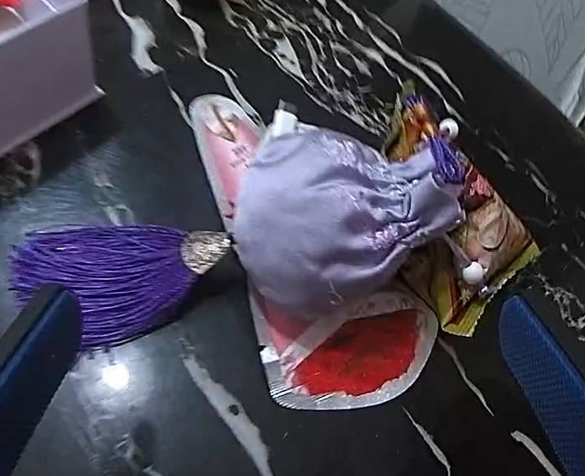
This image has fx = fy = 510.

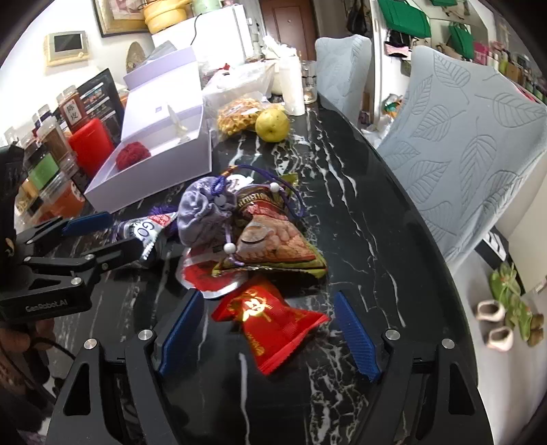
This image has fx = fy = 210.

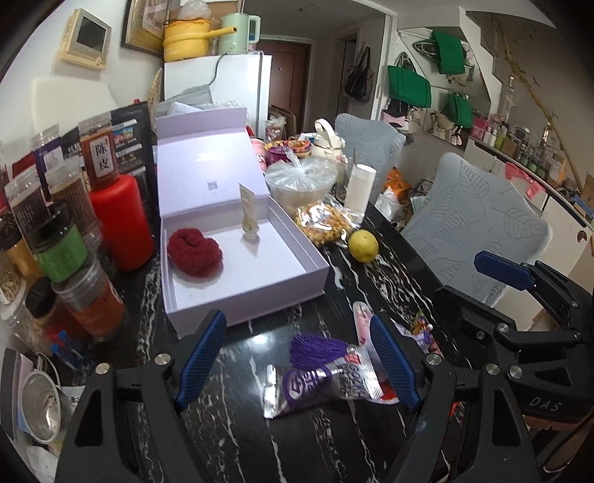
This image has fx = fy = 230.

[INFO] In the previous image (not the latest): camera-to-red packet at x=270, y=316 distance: 118 millimetres
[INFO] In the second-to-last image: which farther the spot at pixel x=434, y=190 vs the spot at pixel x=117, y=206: the spot at pixel x=434, y=190
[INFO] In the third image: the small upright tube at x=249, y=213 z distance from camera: 387 millimetres
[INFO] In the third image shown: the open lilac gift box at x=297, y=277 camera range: 291 millimetres
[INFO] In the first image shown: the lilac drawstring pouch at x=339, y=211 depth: 150 millimetres
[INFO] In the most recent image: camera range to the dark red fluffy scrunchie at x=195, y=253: 318 millimetres
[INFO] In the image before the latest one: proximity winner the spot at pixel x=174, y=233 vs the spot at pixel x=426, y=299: the spot at pixel x=426, y=299
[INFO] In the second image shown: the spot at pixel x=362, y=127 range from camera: 1784 millimetres
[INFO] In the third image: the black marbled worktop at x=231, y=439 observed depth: 173 millimetres
